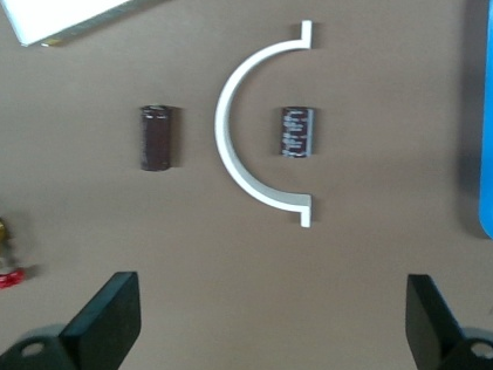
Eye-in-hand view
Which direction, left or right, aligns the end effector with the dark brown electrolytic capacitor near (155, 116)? Left
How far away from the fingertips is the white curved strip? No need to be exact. Approx. 11 inches
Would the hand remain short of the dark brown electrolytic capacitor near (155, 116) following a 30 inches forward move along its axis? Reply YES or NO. NO
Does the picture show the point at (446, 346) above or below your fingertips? Below
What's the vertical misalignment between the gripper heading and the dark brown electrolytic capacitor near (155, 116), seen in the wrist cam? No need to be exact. 2 inches up
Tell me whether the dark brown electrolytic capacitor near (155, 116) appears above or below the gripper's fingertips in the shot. Above
